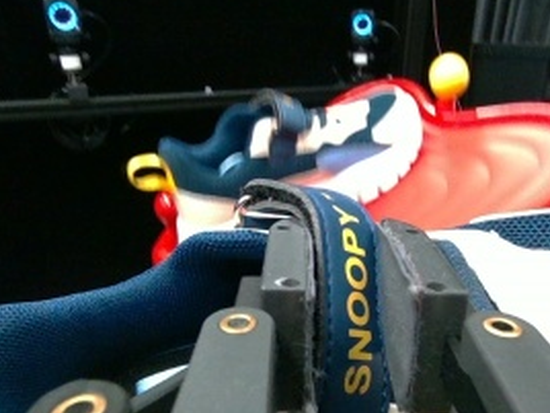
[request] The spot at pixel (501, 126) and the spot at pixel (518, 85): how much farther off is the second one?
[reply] 935 millimetres.
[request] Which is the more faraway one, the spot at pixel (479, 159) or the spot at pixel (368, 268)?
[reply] The spot at pixel (479, 159).
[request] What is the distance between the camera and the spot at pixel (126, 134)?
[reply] 1231 millimetres.
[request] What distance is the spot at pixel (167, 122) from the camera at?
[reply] 1262 millimetres.
